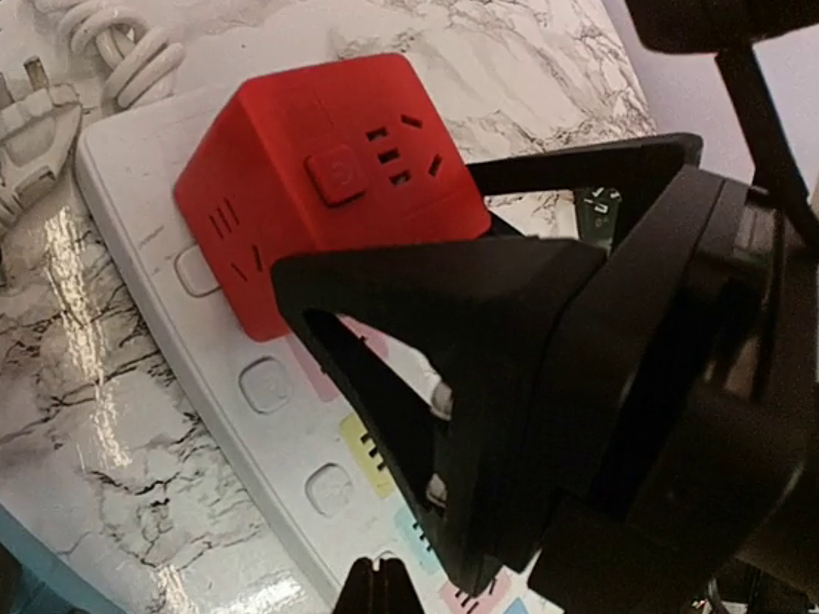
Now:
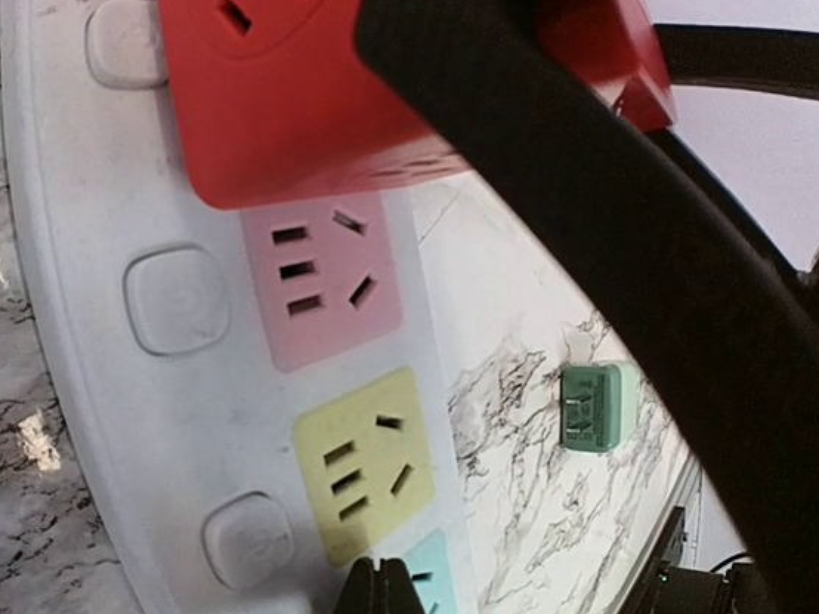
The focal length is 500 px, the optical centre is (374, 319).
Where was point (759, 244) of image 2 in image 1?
moved
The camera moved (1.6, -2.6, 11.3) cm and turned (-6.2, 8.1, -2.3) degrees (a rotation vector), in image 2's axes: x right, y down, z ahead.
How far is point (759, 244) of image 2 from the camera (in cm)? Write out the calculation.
Same point in image 1: it moved, so can't triangulate
Depth ≈ 7.2 cm
